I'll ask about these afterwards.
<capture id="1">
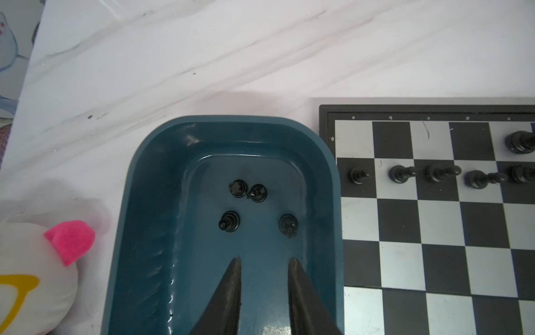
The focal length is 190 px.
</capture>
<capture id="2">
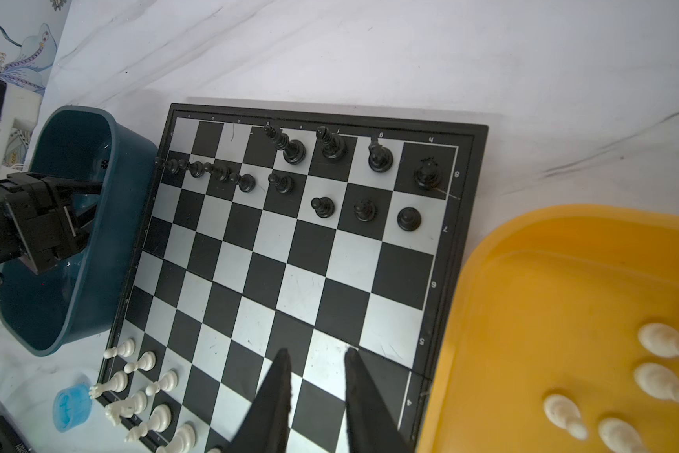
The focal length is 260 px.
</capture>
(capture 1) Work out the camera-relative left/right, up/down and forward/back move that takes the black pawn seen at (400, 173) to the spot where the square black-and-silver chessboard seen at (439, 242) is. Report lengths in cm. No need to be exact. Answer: Right 3 centimeters; down 6 centimeters; back 0 centimeters
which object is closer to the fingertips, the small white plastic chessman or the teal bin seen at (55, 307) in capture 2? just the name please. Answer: The small white plastic chessman
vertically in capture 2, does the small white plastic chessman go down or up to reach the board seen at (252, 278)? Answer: Up
